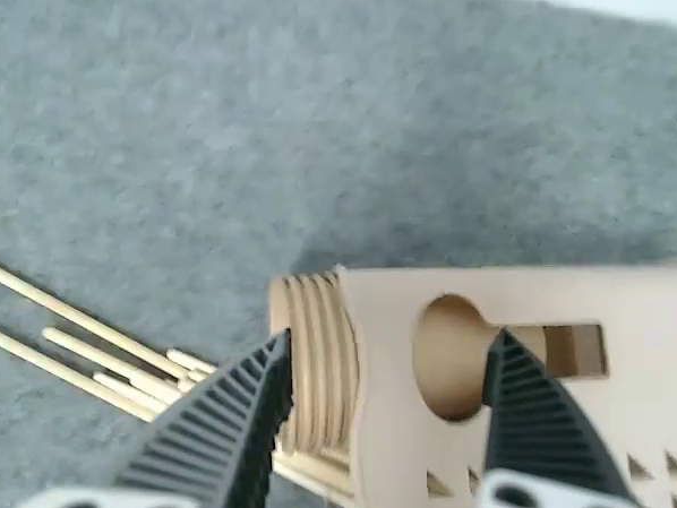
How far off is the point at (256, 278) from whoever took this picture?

Approximately 23.7 cm.

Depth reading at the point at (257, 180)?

Approximately 23.3 cm.

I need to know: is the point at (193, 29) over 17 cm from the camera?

Yes.

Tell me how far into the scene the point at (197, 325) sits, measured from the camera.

Approximately 23.3 cm.

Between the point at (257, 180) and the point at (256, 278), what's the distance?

Approximately 4.5 cm.

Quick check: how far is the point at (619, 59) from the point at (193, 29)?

Approximately 20.4 cm.

